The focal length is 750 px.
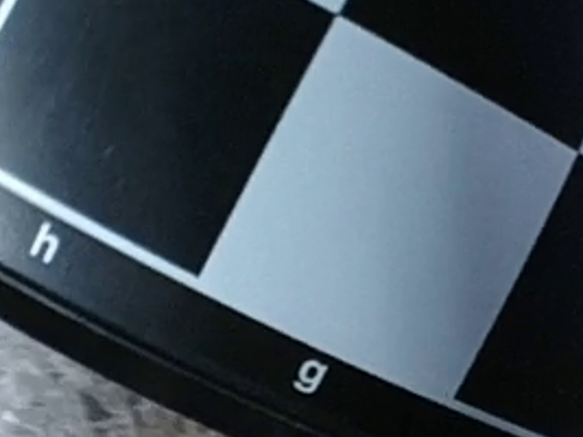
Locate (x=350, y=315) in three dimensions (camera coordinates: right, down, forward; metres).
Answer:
(0.007, 0.011, 0.084)

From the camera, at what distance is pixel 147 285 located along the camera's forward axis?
8.2cm

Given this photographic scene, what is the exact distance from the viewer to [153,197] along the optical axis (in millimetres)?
81

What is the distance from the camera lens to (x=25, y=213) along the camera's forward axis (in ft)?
0.264

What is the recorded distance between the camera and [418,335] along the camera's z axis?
84 mm

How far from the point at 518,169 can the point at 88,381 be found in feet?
0.200

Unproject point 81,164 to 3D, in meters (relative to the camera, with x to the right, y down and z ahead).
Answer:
(-0.023, -0.006, 0.080)

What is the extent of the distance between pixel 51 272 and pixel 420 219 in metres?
0.042

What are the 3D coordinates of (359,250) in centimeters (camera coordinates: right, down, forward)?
(0.7, 0.4, 8.3)

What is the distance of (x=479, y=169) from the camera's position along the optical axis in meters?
0.082

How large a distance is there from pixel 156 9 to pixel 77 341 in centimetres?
3.8

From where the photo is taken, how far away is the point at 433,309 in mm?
84

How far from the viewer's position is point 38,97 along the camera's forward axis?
79mm

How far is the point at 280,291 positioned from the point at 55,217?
0.086 feet

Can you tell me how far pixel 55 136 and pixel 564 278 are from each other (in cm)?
6.0

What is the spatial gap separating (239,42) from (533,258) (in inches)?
1.64

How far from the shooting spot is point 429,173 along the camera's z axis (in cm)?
8.2

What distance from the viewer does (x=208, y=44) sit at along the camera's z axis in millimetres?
79
